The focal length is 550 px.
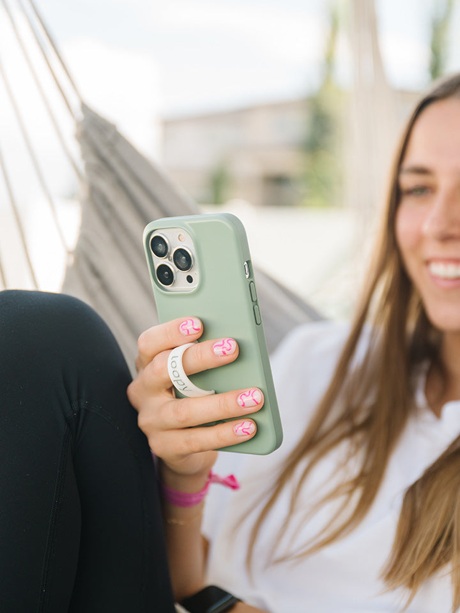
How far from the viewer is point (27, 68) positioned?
39.4 inches

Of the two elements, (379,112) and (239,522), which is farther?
(379,112)

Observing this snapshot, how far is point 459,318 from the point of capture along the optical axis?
86cm

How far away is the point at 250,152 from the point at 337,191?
161 inches

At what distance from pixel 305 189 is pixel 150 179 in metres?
12.2

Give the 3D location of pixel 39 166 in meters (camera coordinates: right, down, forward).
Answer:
(-0.33, -0.25, 0.96)

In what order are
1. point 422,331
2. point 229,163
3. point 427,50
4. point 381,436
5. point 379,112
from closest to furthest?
point 381,436, point 422,331, point 379,112, point 427,50, point 229,163

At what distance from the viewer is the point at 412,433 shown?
0.83 metres

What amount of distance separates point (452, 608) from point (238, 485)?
0.92 ft

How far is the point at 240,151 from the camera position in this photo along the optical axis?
1524 cm

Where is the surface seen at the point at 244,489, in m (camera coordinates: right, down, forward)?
(0.02, 0.29, 0.87)

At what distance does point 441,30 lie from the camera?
36.7 feet

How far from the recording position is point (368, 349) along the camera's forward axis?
3.22 ft

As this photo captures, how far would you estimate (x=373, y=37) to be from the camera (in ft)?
5.71

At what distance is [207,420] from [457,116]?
64 centimetres

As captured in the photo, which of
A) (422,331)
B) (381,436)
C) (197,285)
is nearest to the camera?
(197,285)

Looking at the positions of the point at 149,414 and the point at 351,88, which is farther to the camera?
the point at 351,88

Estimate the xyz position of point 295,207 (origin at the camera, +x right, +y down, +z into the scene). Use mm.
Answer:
(1644, -2477, 13758)

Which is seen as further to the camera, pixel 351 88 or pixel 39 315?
pixel 351 88

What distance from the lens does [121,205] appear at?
997 millimetres

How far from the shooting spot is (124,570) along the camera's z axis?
0.57 meters

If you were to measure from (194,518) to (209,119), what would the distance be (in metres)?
15.9

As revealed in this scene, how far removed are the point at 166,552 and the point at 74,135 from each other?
2.38 ft
